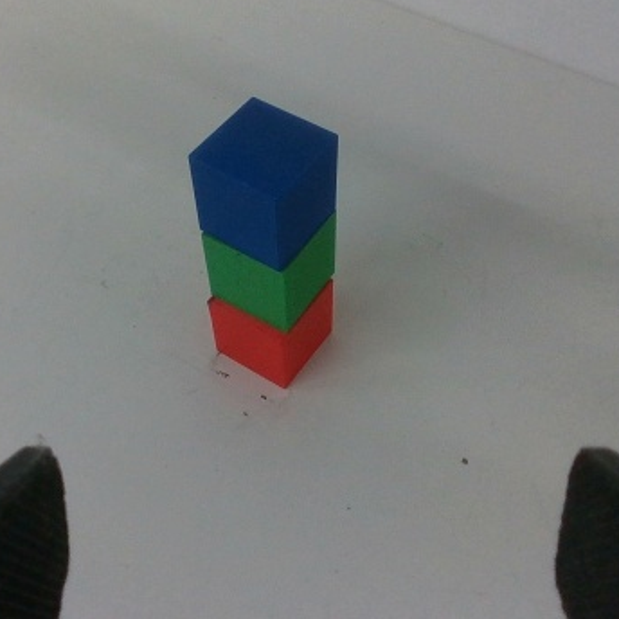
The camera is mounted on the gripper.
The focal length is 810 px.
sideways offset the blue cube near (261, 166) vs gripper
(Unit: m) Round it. Left 0.01 metres.
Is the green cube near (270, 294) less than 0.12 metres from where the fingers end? Nope.
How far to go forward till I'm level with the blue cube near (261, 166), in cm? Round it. 26 centimetres.
